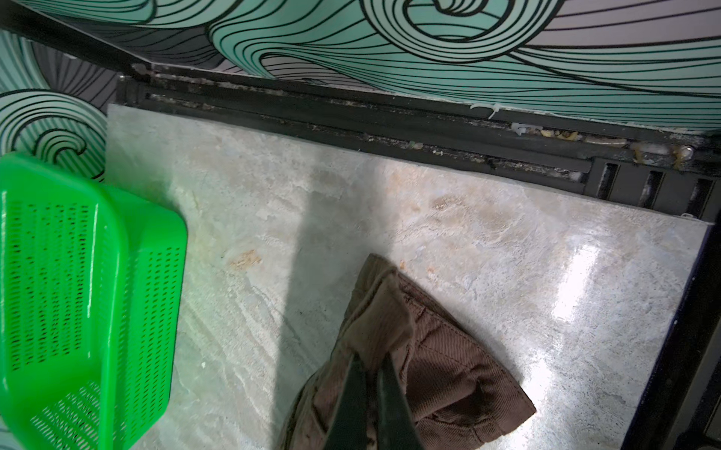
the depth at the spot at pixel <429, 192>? 242 mm
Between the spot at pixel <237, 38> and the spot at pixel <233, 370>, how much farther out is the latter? 86 mm
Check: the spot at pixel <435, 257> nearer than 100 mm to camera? nope
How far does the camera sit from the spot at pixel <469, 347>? 231 mm
